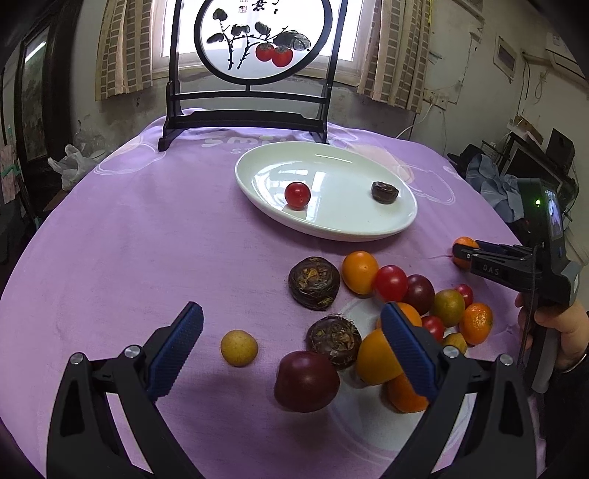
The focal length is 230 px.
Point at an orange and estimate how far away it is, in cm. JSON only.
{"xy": [359, 266], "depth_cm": 18.8}
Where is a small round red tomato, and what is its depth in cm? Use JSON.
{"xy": [297, 193], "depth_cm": 25.6}
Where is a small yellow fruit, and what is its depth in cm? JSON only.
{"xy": [238, 345], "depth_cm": 13.2}
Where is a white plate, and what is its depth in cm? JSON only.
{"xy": [342, 210], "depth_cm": 28.4}
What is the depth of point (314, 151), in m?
0.381
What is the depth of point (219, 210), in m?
0.259
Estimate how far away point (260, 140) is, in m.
0.433
